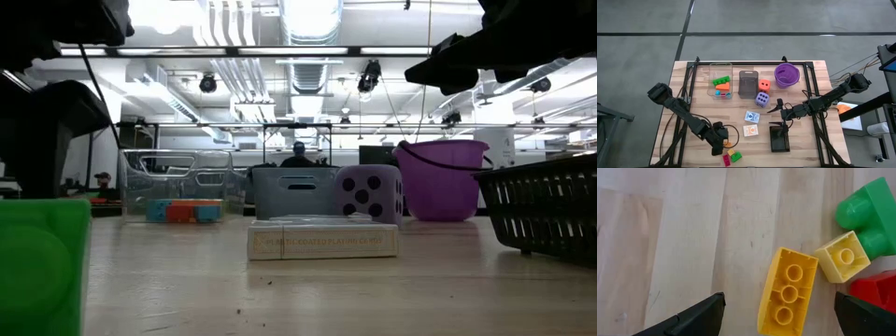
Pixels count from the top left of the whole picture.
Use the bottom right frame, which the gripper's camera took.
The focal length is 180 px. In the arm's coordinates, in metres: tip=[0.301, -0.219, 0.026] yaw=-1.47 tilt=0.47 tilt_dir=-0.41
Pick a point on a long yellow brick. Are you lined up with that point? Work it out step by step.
Long yellow brick: pixel (787, 294)
Going straight down, the gripper lands at: (776, 297)
Error right in the image ~ 0.008 m
Error up in the image ~ 0.002 m
Image right, in the arm's axes = (cos(yaw), sin(yaw)) = (cos(-1.47), sin(-1.47)) = (0.101, -0.995)
Image up, in the arm's axes = (-sin(yaw), cos(yaw)) = (0.995, 0.101)
Move = error right * image right + error up * image up = 0.008 * (0.101, -0.995) + 0.002 * (0.995, 0.101) = (0.003, -0.008) m
Target = tip + move = (0.301, -0.219) + (0.003, -0.008) = (0.304, -0.227) m
Length of the move = sqrt(0.003**2 + (-0.008)**2) = 0.009 m
Lined up (within 0.02 m)? 0.009 < 0.02, so yes
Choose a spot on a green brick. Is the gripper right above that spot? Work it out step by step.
Green brick: pixel (877, 215)
Going straight down, the gripper lands at: (776, 297)
Error right in the image ~ 0.080 m
Error up in the image ~ 0.062 m
Image right, in the arm's axes = (cos(yaw), sin(yaw)) = (cos(-1.47), sin(-1.47)) = (0.101, -0.995)
Image up, in the arm's axes = (-sin(yaw), cos(yaw)) = (0.995, 0.101)
Move = error right * image right + error up * image up = 0.080 * (0.101, -0.995) + 0.062 * (0.995, 0.101) = (0.070, -0.073) m
Target = tip + move = (0.301, -0.219) + (0.070, -0.073) = (0.371, -0.292) m
Length of the move = sqrt(0.070**2 + (-0.073)**2) = 0.101 m
Lined up (within 0.02 m)? 0.101 >= 0.02, so no
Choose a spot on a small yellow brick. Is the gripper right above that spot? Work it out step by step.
Small yellow brick: pixel (843, 256)
Going straight down, the gripper lands at: (776, 297)
Error right in the image ~ 0.055 m
Error up in the image ~ 0.030 m
Image right, in the arm's axes = (cos(yaw), sin(yaw)) = (cos(-1.47), sin(-1.47)) = (0.101, -0.995)
Image up, in the arm's axes = (-sin(yaw), cos(yaw)) = (0.995, 0.101)
Move = error right * image right + error up * image up = 0.055 * (0.101, -0.995) + 0.030 * (0.995, 0.101) = (0.035, -0.052) m
Target = tip + move = (0.301, -0.219) + (0.035, -0.052) = (0.336, -0.271) m
Length of the move = sqrt(0.035**2 + (-0.052)**2) = 0.063 m
Lined up (within 0.02 m)? 0.063 >= 0.02, so no
